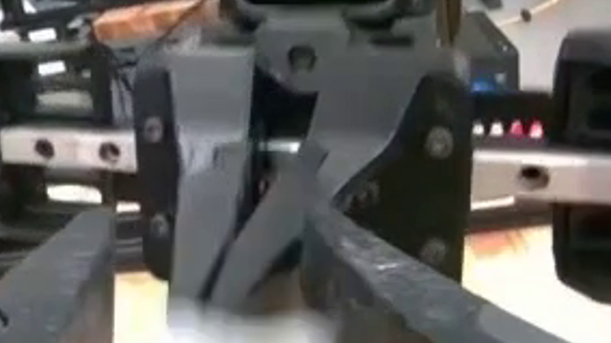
Prompt: Please verify whether the lens is less than 60 mm from the spot at (402,285). Return a boolean.
Response: false

Prompt: Guess how far the spot at (98,102) is from the lens. I need it in mm. Answer in a sentence.
Response: It's about 186 mm away.

Prompt: In the actual world, the spot at (9,89) is how far from the spot at (301,9) (mm)? Tell me briefly.
Response: Around 84 mm, point to point.

Prompt: Tell me which of the spot at (318,283) and the spot at (301,9) sits nearer to the lens. Answer in a sentence.
Response: The spot at (318,283) sits closer.

